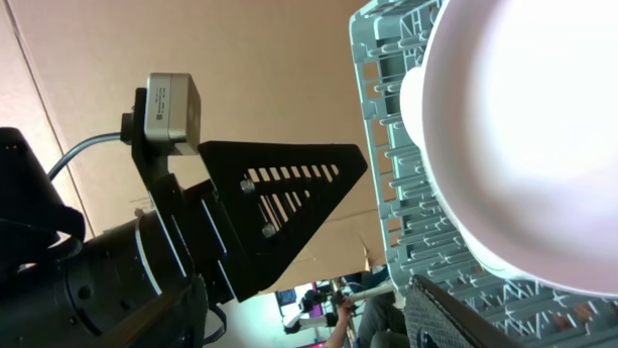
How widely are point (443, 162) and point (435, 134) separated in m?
0.015

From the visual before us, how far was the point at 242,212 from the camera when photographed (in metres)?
0.141

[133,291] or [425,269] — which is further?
[425,269]

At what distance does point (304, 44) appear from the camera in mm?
624

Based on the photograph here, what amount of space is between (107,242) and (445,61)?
0.187 m

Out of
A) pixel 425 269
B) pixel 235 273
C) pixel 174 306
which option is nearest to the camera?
pixel 174 306

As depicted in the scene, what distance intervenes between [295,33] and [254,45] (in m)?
0.082

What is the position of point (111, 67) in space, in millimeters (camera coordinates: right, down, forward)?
(-362, -196, 588)

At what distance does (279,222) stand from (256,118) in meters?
0.526

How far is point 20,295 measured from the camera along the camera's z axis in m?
0.154

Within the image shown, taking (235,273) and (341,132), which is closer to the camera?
(235,273)

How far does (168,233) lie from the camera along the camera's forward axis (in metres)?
0.145

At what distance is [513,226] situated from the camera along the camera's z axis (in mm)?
167

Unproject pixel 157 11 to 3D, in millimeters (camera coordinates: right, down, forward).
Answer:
(-271, -291, 575)

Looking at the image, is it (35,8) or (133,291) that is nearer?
(133,291)

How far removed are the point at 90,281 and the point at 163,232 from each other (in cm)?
4.2

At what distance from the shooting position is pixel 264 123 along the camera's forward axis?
0.654 metres

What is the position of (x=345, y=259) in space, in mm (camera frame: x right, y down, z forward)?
(81, 190, 731)

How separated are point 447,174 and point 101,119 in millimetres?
646

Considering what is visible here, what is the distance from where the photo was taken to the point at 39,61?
566 mm

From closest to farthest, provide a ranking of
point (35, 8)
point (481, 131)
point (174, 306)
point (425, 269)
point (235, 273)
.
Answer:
point (174, 306) < point (235, 273) < point (481, 131) < point (425, 269) < point (35, 8)

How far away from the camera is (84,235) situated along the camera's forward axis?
0.588 ft

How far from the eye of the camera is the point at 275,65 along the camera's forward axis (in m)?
0.628
